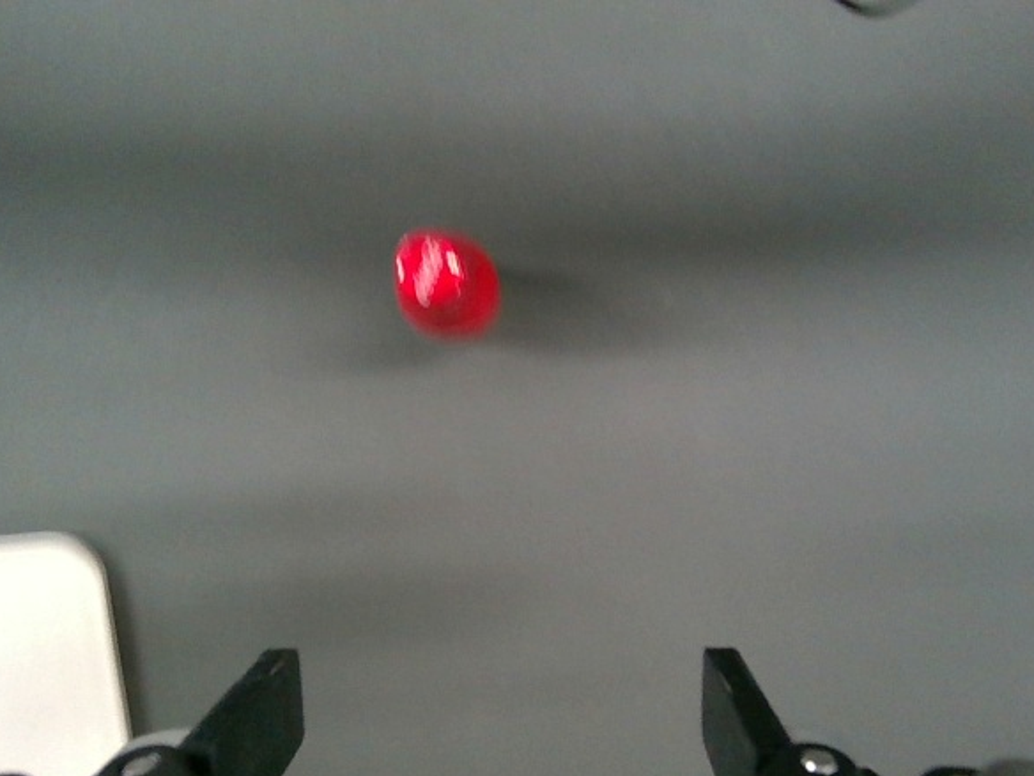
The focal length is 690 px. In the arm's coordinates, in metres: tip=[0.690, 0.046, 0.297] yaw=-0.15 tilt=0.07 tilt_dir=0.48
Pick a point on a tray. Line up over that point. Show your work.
Tray: pixel (36, 658)
Spot straight below the gripper: (501, 467)
Error right in the picture ≈ -0.309 m
Error up in the picture ≈ -0.116 m
Picture right, in the arm's axes = (cos(yaw), sin(yaw)) = (cos(-0.15), sin(-0.15)) = (0.989, -0.149)
Picture up, in the arm's axes = (-sin(yaw), cos(yaw)) = (0.149, 0.989)
Move = error right × picture right + error up × picture up = -0.309 × (0.989, -0.149) + (-0.116) × (0.149, 0.989) = (-0.323, -0.069) m
Goal = tip + move = (0.690, 0.046) + (-0.323, -0.069) = (0.367, -0.023) m
Distance to move = √((-0.323)² + (-0.069)²) = 0.330 m
Already lined up (within 0.02 m)? 0.330 ≥ 0.02, so no
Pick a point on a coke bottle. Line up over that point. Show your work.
Coke bottle: pixel (447, 282)
Spot straight below the gripper: (501, 467)
Error right in the picture ≈ -0.018 m
Error up in the picture ≈ 0.099 m
Picture right, in the arm's axes = (cos(yaw), sin(yaw)) = (cos(-0.15), sin(-0.15)) = (0.989, -0.149)
Picture up, in the arm's axes = (-sin(yaw), cos(yaw)) = (0.149, 0.989)
Move = error right × picture right + error up × picture up = -0.018 × (0.989, -0.149) + 0.099 × (0.149, 0.989) = (-0.003, 0.101) m
Goal = tip + move = (0.690, 0.046) + (-0.003, 0.101) = (0.687, 0.147) m
Distance to move = √((-0.003)² + 0.101²) = 0.101 m
Already lined up (within 0.02 m)? 0.101 ≥ 0.02, so no
